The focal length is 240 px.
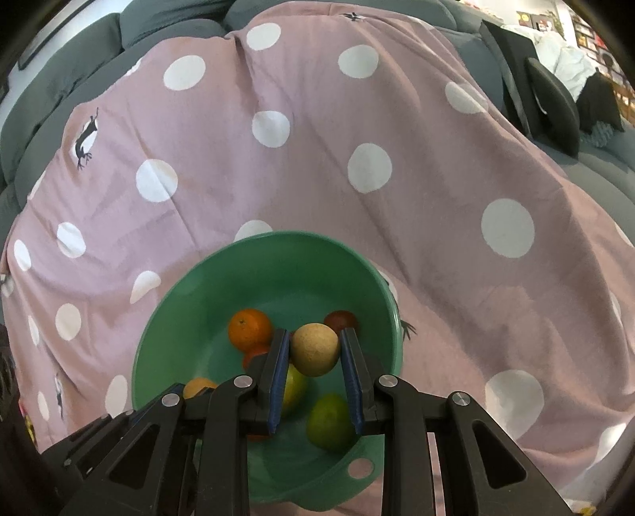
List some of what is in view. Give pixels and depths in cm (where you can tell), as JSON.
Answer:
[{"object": "grey sofa", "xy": [166, 20]}, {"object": "blanket", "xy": [317, 158], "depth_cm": 33.3}, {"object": "bowl", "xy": [277, 254], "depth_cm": 21.7}]

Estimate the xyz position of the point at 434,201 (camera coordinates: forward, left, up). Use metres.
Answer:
(0.259, -0.140, 0.084)

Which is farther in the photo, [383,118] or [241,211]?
[241,211]

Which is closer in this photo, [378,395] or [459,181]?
[378,395]

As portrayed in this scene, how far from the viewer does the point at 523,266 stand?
19.2 centimetres

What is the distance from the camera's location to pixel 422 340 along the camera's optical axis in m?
0.205

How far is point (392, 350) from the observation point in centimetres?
11.6

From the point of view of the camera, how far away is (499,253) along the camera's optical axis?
0.213 meters

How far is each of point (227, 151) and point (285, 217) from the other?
0.455 feet

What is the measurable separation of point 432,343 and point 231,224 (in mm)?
320

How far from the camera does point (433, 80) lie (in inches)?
9.45

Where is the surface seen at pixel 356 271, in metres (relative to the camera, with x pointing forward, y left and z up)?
(0.169, -0.028, 0.001)

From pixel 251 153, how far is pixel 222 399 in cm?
35.9

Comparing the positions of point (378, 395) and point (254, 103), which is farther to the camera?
point (254, 103)

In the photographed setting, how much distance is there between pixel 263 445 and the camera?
159 mm

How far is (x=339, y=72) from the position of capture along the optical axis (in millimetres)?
280

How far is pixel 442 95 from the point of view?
237 mm

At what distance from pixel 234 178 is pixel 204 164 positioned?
0.171 ft
